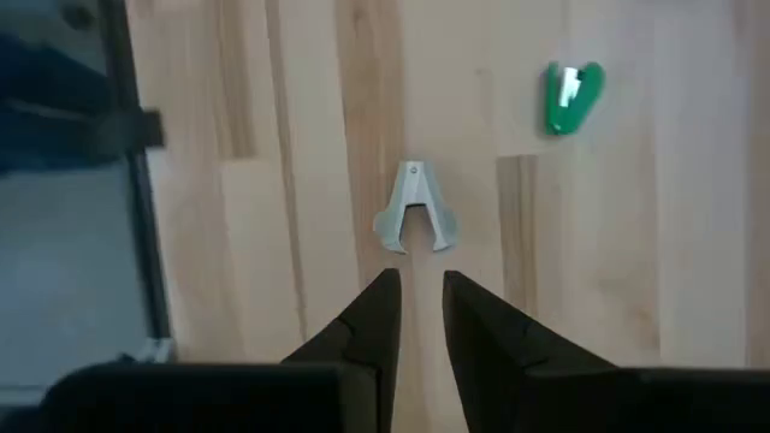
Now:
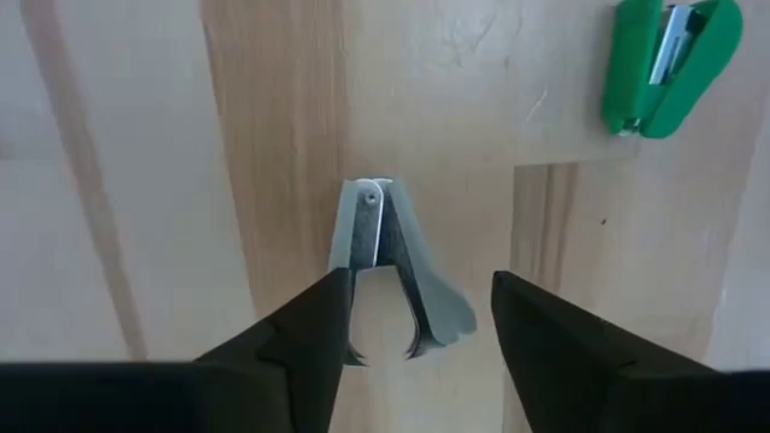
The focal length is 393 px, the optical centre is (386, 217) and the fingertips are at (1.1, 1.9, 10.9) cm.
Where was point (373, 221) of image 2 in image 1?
[414, 181]
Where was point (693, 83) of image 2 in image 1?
[581, 105]
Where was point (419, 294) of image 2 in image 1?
[433, 218]
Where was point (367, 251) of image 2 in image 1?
[410, 196]
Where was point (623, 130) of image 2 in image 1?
[552, 132]
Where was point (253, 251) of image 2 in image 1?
[356, 201]
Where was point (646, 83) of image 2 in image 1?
[557, 105]
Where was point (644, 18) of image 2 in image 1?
[551, 74]
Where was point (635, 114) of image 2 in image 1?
[552, 121]
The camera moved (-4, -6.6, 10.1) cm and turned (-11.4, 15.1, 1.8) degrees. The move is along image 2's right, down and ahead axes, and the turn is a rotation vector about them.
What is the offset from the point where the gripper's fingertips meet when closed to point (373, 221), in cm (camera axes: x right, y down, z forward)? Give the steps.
Same point in image 1: (414, 181)
Lens distortion: small
Without the rotation = (414, 181) rotated by (11.4, -15.1, -1.8) degrees = (306, 99)
Disparity in y = 99 - 221 = -122 px
Pixels from centre = 99 - 217 = -118 px
Depth = (focal length * move down - pixels from centre * move ahead) / disparity = (393 * (-6.6) - (-118) * 10.1) / (-122) = (-2593.8 - (-1191.8)) / (-122) = -1402 / (-122) = 11.5 cm
Right of the camera = (x - centre x) * depth / focal length = (373 - 386) * 11.5 / 393 = -0.4 cm
Down from the camera = (y - centre y) * depth / focal length = (221 - 217) * 11.5 / 393 = 0.1 cm
From the fingertips = (right, down, depth) - fingertips = (-0.4, 0.1, 11.5) - (1.1, 1.9, 10.9) = (-1.5, -1.8, 0.6) cm
Is that point where the fingertips would close? maybe
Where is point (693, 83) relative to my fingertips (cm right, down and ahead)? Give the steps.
Same point in image 1: (581, 105)
Lens distortion: small
Without the rotation = (581, 105) rotated by (11.4, -15.1, -1.8) degrees = (469, 24)
Disparity in x = 469 - 693 = -224 px
Pixels from centre = 469 - 386 = 83 px
Depth = (focal length * move right - pixels from centre * move ahead) / disparity = (393 * (-4) - 83 * 10.1) / (-224) = (-1572 - 838.3) / (-224) = -2410.3 / (-224) = 10.8 cm
Right of the camera = (x - centre x) * depth / focal length = (693 - 386) * 10.8 / 393 = 8.4 cm
Down from the camera = (y - centre y) * depth / focal length = (83 - 217) * 10.8 / 393 = -3.7 cm
From the fingertips = (right, down, depth) - fingertips = (8.4, -3.7, 10.8) - (1.1, 1.9, 10.9) = (7.3, -5.6, -0.1) cm
Is that point where the fingertips would close? no
